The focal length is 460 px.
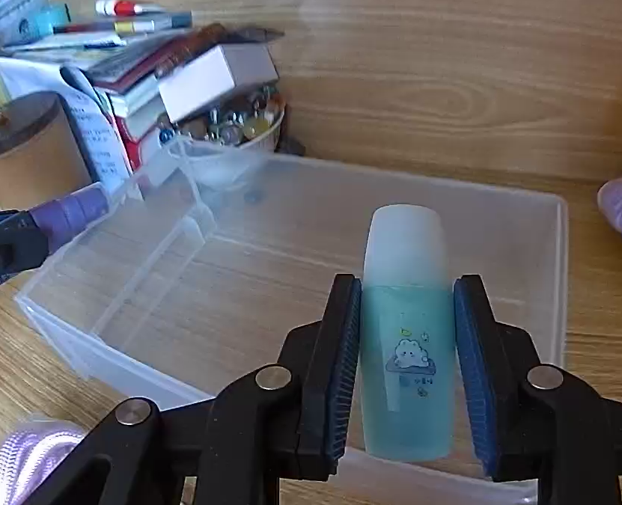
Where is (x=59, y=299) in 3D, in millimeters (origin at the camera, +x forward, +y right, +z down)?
(309, -189, 41)

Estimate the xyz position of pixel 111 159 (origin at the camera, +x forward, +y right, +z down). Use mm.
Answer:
(377, -179, -74)

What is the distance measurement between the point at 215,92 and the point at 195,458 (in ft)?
0.99

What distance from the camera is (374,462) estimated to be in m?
0.14

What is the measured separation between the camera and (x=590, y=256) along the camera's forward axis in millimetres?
277

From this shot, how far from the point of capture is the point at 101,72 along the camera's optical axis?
1.036 feet

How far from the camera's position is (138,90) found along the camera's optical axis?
0.34 meters

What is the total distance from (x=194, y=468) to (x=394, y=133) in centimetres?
34.4

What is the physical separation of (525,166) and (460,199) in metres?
0.14

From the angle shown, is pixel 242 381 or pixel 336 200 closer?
pixel 242 381

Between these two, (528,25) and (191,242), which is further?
(191,242)

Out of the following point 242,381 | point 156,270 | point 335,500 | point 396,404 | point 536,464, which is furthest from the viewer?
point 156,270

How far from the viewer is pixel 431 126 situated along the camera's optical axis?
35.6cm

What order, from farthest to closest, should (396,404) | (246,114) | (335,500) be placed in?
(246,114) → (335,500) → (396,404)

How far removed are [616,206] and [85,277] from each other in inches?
14.34

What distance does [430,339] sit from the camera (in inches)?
4.25

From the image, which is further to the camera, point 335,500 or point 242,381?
point 335,500

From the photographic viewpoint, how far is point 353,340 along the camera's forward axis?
0.11 m

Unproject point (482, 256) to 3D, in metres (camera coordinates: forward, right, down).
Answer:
(0.266, 0.102, 0.004)

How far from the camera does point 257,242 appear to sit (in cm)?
33.6

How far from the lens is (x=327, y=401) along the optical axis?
8.1 centimetres

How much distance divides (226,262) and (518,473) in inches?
11.03

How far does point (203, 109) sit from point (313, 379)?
0.31m
